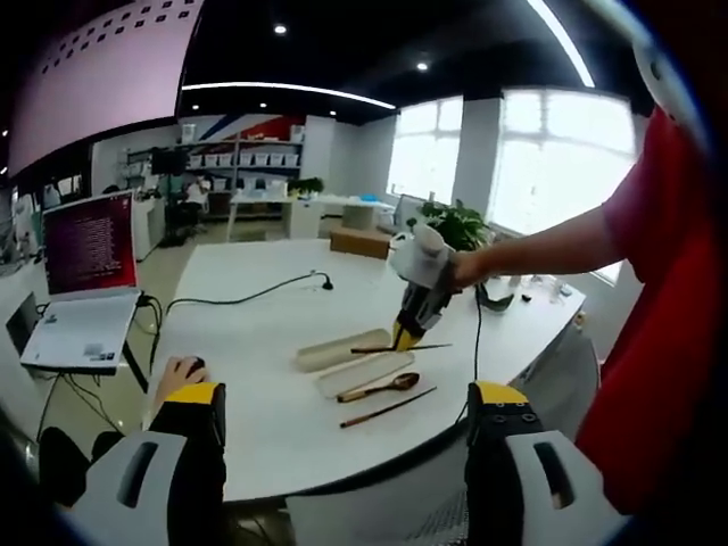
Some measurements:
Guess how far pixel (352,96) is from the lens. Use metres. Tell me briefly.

The distance between the lens and pixel (352,96) is 3.648 m.

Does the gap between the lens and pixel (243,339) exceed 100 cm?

no

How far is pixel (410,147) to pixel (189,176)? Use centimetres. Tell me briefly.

The straight-line distance between pixel (410,147) and pixel (189,176) is 486.6 cm.

